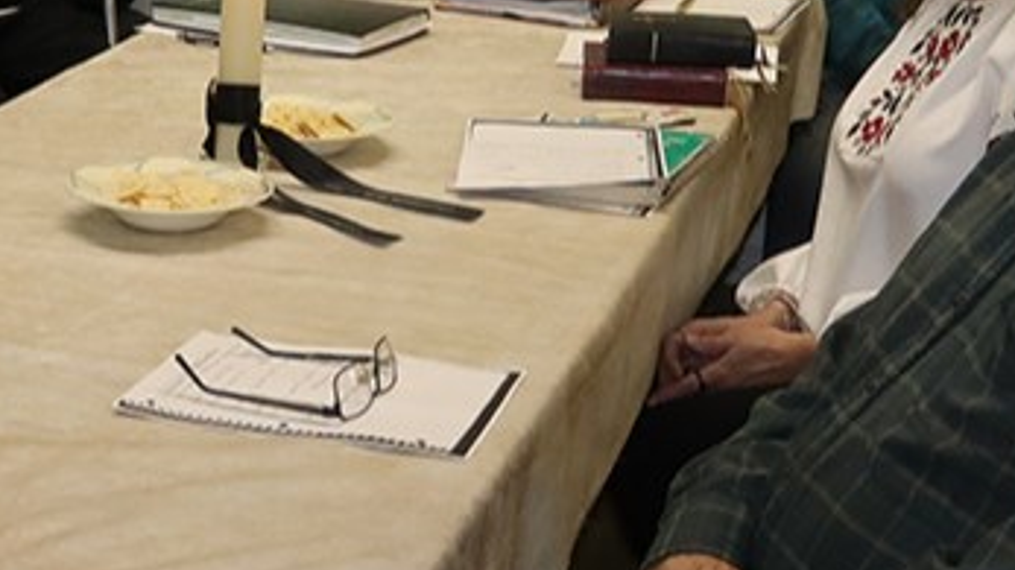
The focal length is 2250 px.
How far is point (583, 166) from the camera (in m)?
2.275
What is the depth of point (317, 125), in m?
2.367
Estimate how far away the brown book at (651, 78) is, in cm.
261.2
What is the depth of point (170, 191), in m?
2.045
